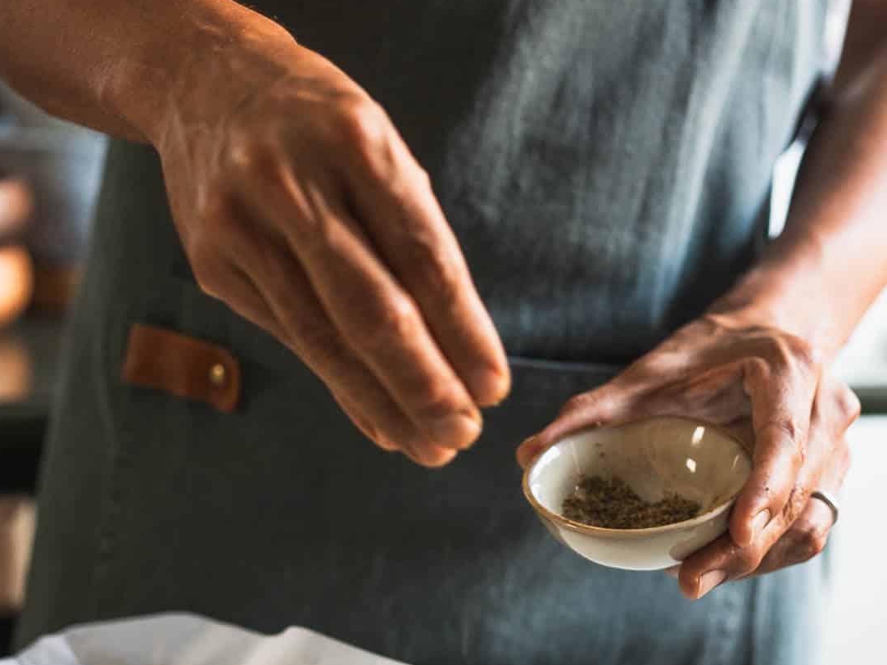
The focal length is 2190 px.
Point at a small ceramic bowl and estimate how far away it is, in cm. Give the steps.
Position in the image: (651, 479)
Opposite edges: (528, 498), (748, 472)
Size in pixels = √((748 − 528)² + (498 − 472)²) = 222 px
True size ≈ 8.0 cm
Depth = focal length × true size / size in pixels = 2190 × 8.0 / 222 = 78.9 cm
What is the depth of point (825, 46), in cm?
91.4
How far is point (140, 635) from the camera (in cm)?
84.3
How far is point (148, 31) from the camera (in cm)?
66.3
